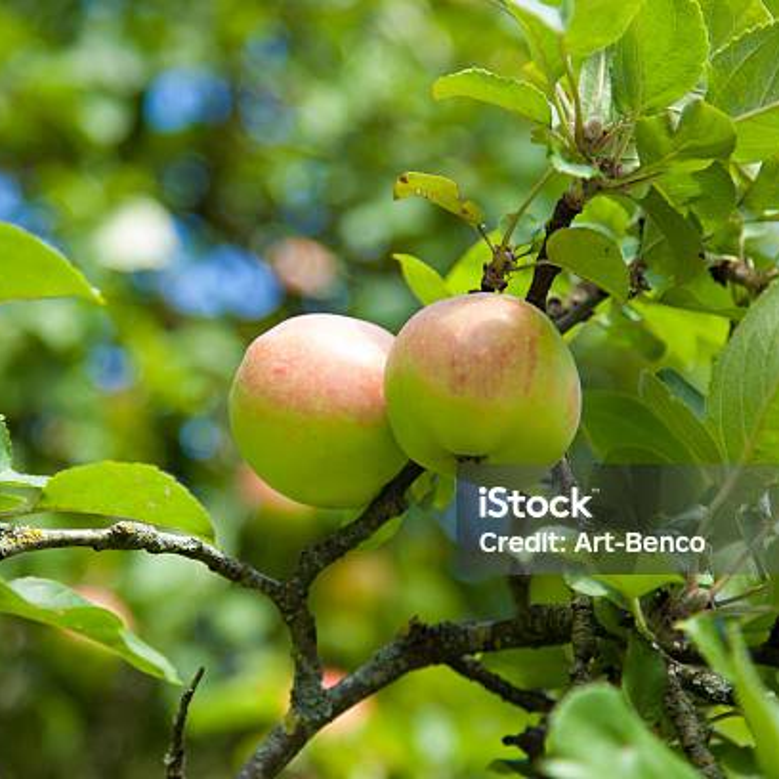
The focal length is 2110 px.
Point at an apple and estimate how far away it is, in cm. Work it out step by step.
Position in the image: (317, 409)
Endpoints: (300, 317), (335, 506)
Span in the image = √((335 − 300)² + (506 − 317)²) = 192 px
Actual span ≈ 7.0 cm
Distance = focal length × actual span / span in the image = 2110 × 7.0 / 192 = 76.9 cm
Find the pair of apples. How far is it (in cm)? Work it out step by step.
Position in the image: (401, 396)
Endpoints: (230, 422), (577, 373)
Span in the image = √((577 − 230)² + (422 − 373)²) = 350 px
Actual span ≈ 12.3 cm
Distance = focal length × actual span / span in the image = 2110 × 12.3 / 350 = 74.2 cm
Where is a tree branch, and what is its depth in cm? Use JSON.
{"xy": [92, 541], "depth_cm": 72.2}
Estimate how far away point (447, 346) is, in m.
0.710
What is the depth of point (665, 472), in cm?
76.9
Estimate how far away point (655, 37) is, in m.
0.697
